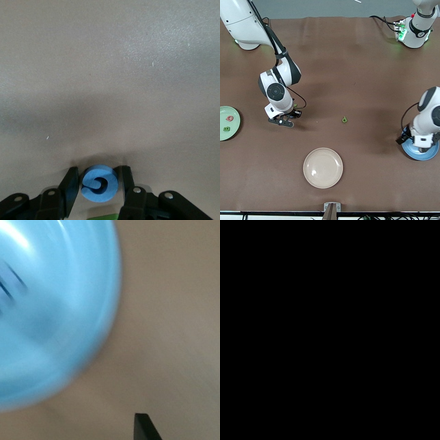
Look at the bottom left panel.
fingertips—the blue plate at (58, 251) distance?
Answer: 12.1 centimeters
